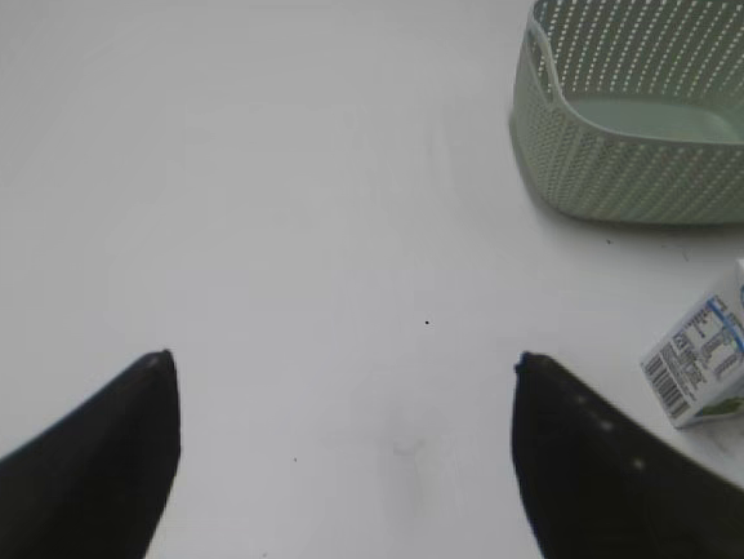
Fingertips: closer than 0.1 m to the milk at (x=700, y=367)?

No.

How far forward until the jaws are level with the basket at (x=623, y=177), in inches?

10.3

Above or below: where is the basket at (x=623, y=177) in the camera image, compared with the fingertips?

Above.

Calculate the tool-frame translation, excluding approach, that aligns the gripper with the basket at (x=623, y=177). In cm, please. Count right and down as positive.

(16.6, 2.9)

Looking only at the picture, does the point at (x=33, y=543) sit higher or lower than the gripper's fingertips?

Lower.

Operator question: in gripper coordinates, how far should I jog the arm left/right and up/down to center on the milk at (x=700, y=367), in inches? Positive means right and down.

(6.7, 3.7)

